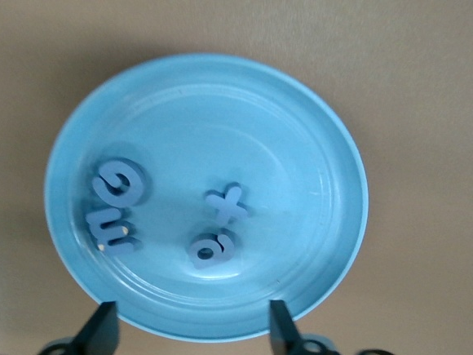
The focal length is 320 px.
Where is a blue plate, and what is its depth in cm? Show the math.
Position in the image: (204, 126)
Edge pixels: (45, 197), (367, 197)
Span in pixels = 367 - 45 = 322 px
Real span: about 19.3 cm
Distance from the camera = focal length * real span / span in pixels = 320 * 19.3 / 322 = 19.2 cm
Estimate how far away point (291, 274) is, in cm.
22.6
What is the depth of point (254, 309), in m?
0.236
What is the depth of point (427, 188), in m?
0.208
